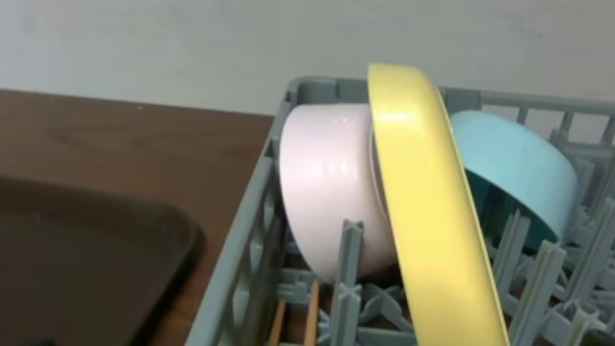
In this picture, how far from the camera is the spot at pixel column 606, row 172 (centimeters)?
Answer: 45.1
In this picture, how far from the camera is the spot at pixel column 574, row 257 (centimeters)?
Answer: 37.6
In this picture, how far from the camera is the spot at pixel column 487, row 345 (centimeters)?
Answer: 13.1
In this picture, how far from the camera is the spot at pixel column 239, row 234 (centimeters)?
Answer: 25.1
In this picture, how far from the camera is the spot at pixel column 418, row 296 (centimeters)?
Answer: 13.1
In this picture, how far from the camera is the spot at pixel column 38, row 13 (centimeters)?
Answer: 59.3
